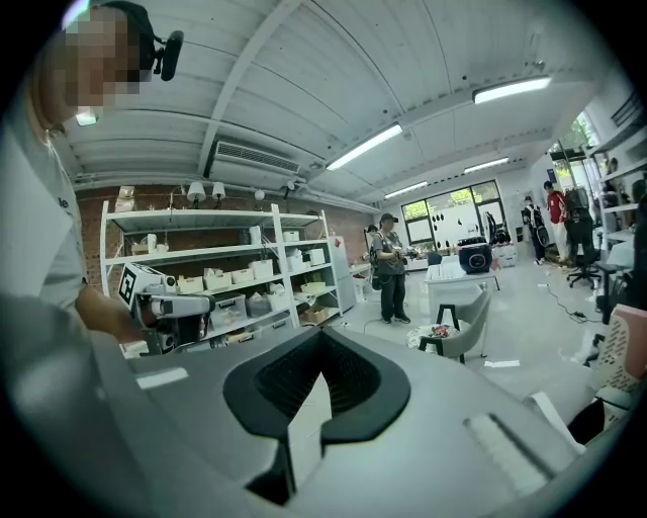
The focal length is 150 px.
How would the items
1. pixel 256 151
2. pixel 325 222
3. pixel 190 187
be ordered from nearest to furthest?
pixel 190 187, pixel 256 151, pixel 325 222

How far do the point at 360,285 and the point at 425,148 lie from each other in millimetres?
3156

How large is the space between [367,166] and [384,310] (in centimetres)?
283.7

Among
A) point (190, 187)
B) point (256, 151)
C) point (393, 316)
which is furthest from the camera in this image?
point (393, 316)

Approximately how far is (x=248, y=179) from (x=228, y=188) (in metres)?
0.356

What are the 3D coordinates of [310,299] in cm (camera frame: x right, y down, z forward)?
(-19.2, 63.6, 204.8)

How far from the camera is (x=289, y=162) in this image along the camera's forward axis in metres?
2.109

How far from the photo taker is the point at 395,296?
2022 mm

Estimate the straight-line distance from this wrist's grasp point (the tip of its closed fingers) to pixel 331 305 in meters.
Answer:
2.829

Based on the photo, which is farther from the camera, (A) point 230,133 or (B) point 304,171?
(B) point 304,171

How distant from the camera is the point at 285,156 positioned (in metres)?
2.230

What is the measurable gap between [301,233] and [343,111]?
2226 millimetres

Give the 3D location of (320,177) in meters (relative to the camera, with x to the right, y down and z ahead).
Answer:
(-0.084, -1.665, 3.135)

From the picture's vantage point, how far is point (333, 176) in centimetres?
318.4

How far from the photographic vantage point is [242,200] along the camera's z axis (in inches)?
92.01

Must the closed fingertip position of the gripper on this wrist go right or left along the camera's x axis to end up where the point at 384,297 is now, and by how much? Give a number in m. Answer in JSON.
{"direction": "right", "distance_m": 0.848}

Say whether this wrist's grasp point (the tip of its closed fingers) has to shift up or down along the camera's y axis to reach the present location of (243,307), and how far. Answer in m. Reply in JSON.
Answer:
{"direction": "down", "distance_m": 0.529}

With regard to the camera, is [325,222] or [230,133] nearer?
[230,133]

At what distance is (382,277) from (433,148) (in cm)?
282.0

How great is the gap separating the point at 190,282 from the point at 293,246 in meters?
1.519

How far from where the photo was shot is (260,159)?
183.6 cm

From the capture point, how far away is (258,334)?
5.266ft

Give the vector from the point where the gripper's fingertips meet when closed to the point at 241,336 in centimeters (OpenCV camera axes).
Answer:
(-92.5, 86.8, 135.3)

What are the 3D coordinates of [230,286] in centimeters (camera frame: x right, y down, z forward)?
(-97.2, 34.2, 142.3)

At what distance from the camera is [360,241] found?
15.682 ft

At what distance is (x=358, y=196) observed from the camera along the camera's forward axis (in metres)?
4.226
